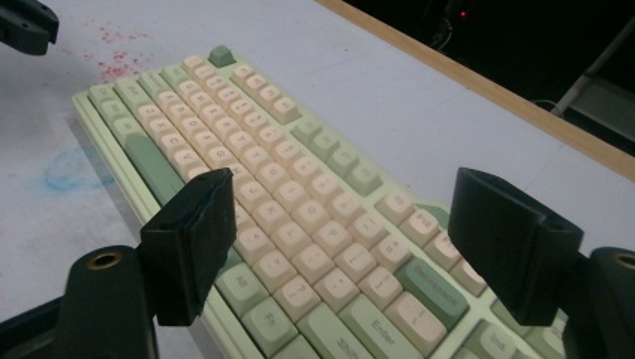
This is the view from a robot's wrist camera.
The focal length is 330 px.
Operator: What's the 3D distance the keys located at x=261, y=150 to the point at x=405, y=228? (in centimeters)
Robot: 10.6
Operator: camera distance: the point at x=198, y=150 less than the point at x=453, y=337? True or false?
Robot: false
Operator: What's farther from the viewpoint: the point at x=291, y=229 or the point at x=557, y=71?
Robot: point at x=557, y=71
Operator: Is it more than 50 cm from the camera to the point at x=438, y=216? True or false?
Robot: false
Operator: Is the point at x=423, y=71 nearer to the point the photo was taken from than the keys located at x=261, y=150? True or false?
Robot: false
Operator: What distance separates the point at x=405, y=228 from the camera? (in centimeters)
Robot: 19.3
